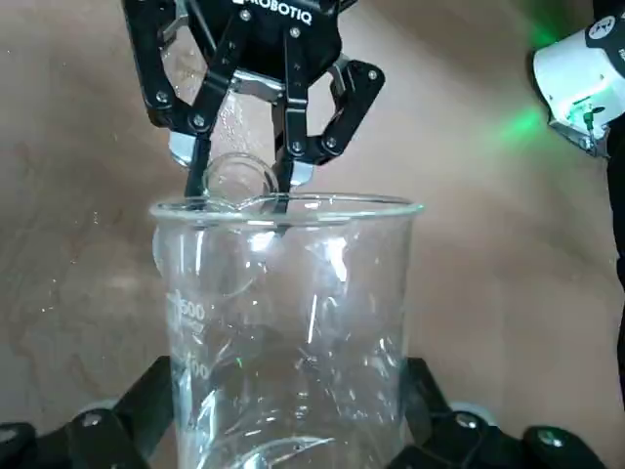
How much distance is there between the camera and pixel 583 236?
26.67 inches

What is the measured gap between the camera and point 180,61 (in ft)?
1.259

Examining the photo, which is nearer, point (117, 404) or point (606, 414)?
point (117, 404)

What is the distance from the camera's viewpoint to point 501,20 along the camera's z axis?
0.713 metres

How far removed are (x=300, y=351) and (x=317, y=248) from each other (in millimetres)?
47

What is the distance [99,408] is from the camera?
101mm

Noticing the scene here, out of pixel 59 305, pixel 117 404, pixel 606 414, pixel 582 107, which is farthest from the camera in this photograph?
pixel 582 107

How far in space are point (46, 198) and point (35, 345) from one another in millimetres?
114

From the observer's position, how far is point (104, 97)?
341 mm

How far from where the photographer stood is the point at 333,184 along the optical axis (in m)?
0.440

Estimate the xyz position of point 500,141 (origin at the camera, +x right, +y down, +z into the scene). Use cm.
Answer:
(30.6, -16.2, 62.0)

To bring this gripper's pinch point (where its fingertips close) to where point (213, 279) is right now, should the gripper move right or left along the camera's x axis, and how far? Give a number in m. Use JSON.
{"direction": "left", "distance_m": 0.032}

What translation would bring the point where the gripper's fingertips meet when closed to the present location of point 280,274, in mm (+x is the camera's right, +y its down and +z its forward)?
(-6, -36, 10)

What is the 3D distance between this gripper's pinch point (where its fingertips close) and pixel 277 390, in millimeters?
18

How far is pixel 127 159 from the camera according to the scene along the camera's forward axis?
33.9 centimetres

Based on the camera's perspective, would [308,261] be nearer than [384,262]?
Yes

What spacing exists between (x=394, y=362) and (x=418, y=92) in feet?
1.491

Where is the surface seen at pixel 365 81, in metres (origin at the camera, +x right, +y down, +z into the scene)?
(0.028, -0.086, 0.204)

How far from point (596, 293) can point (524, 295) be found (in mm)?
202

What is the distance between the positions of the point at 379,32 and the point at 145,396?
0.567 metres

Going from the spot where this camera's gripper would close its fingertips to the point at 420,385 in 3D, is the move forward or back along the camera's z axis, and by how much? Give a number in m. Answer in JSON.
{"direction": "back", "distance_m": 0.040}

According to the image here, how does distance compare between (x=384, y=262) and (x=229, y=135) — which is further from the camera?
(x=229, y=135)

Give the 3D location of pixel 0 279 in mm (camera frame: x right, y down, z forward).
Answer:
(-232, 30, 278)

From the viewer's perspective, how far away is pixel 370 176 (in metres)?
0.469

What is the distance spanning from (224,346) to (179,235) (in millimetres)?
48

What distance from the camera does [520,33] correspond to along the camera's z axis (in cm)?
73.7

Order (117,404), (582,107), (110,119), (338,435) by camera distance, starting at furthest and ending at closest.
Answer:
1. (582,107)
2. (110,119)
3. (338,435)
4. (117,404)
